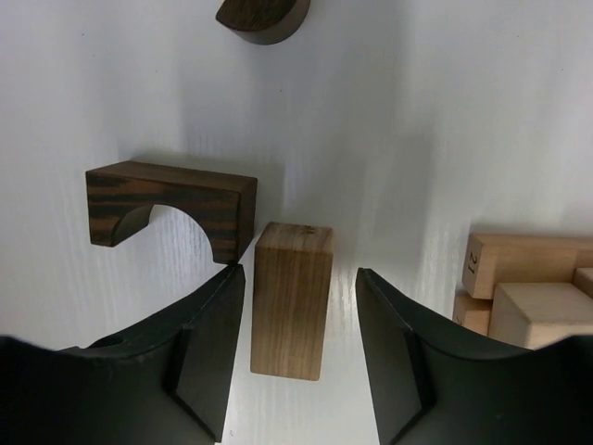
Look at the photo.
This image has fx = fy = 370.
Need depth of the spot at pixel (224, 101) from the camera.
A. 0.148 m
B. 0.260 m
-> A
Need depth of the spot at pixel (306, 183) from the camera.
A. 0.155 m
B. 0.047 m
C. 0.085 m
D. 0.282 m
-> A
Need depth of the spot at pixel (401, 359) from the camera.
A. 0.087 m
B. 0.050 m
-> A
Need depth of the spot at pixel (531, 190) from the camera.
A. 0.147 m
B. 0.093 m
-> A
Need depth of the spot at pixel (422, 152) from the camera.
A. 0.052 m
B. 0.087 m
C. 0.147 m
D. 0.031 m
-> C
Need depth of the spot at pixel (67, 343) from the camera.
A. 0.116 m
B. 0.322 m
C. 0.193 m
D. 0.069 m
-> C
